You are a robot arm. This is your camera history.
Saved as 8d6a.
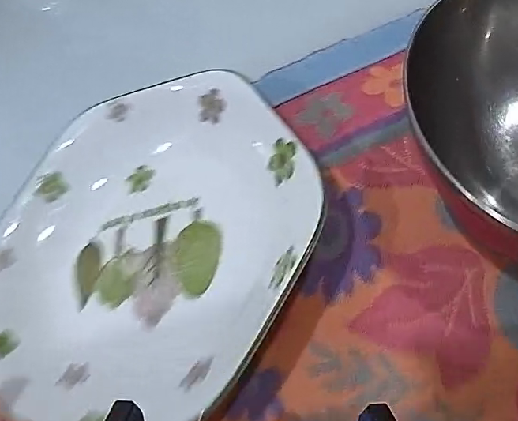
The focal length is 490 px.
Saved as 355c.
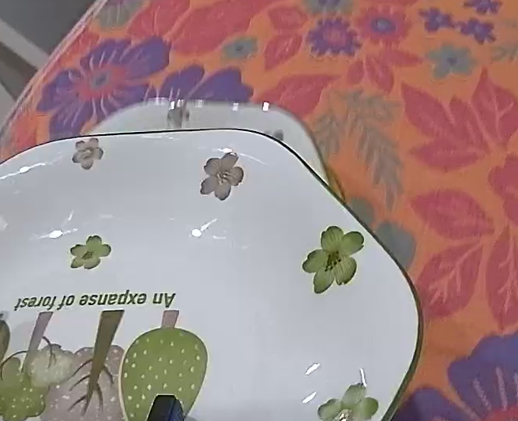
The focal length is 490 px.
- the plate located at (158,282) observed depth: 145 mm
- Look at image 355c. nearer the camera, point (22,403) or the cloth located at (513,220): point (22,403)
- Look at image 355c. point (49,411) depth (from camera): 125 mm
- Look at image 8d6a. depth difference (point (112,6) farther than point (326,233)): 167 mm
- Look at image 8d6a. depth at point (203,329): 200 mm
